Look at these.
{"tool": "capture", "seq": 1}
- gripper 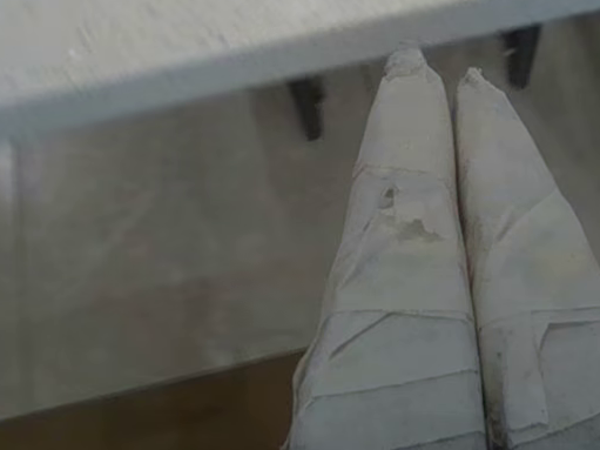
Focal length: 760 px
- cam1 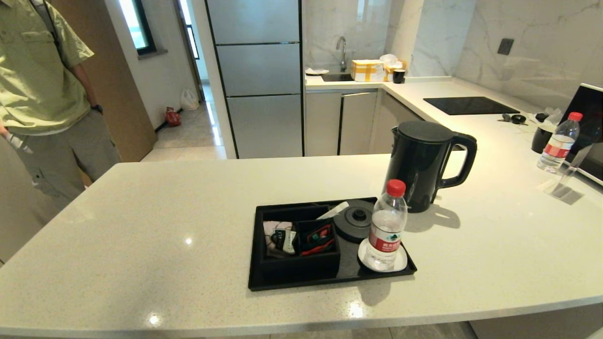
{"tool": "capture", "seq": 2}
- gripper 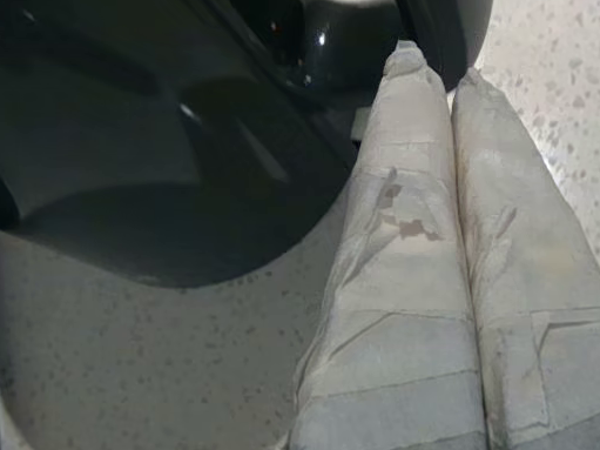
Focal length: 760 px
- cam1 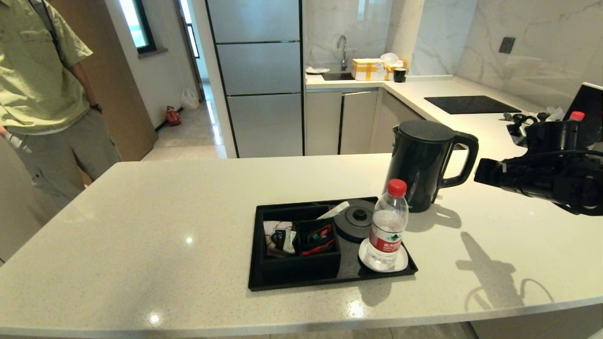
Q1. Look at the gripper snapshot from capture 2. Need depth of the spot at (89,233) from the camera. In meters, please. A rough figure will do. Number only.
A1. 0.2

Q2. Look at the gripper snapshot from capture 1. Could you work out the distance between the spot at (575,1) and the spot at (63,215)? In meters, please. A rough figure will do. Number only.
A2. 1.1

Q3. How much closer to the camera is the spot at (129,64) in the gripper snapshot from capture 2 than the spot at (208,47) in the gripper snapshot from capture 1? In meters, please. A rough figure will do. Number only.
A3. 0.2

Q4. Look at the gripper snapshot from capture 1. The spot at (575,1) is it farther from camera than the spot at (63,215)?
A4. no

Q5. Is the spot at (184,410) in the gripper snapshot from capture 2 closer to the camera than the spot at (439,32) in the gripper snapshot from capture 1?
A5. yes

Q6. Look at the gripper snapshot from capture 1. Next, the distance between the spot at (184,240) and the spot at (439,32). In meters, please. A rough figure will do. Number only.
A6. 1.0

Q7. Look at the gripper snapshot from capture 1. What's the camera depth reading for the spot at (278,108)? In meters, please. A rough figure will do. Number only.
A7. 1.3

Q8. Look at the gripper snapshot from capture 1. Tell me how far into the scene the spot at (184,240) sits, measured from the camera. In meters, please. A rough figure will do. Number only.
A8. 1.3

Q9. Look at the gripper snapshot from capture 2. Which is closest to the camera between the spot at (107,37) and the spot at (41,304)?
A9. spot at (107,37)

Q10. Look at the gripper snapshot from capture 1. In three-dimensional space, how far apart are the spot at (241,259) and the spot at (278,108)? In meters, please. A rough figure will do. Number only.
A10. 0.3

